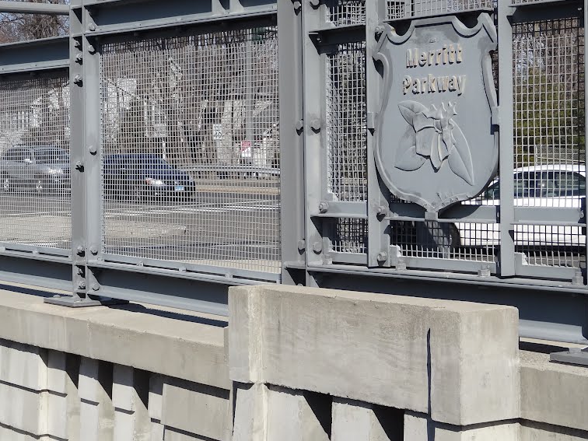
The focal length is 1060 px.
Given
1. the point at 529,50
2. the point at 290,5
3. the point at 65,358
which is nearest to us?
the point at 529,50

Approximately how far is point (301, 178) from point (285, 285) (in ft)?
2.62

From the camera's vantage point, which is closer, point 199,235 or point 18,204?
point 199,235

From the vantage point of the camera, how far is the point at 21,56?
9123 mm

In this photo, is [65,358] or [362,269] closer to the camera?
[362,269]

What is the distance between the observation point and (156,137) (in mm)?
7629

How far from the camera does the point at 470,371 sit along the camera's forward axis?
15.6 ft

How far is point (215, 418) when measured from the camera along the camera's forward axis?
6.64 metres

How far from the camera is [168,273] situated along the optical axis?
24.9 feet

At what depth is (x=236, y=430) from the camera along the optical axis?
5.94 meters

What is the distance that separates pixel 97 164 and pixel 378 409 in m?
3.78

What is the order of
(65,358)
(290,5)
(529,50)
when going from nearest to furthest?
1. (529,50)
2. (290,5)
3. (65,358)

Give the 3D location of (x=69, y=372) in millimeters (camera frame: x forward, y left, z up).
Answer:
(8221, 1738, -1181)

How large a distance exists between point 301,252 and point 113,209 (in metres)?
2.18

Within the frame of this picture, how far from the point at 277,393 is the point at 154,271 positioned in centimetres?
215

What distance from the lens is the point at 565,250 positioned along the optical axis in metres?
5.32

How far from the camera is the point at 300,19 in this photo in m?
6.51

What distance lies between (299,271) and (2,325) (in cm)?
308

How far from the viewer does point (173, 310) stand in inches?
339

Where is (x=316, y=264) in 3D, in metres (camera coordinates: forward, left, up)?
(6.43, -0.13, -0.27)

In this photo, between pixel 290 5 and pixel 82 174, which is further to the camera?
pixel 82 174

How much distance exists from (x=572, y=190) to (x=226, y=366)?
235 cm

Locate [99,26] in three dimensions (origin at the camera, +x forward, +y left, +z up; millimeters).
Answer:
(8224, 1513, 1504)
